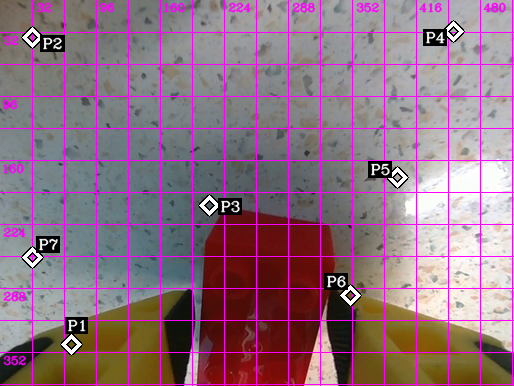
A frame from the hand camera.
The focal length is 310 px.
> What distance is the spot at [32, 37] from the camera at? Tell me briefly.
About 0.082 metres.
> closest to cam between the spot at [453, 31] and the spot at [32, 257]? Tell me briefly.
The spot at [453, 31] sits closer.
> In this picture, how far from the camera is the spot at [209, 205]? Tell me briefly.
I'd say 0.093 metres.
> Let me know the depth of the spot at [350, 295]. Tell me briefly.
Estimated at 0.084 metres.
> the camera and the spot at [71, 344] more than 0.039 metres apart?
Yes
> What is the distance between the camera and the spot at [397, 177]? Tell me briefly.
0.082 metres.
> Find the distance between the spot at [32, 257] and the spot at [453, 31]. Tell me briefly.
Roughly 0.143 metres.
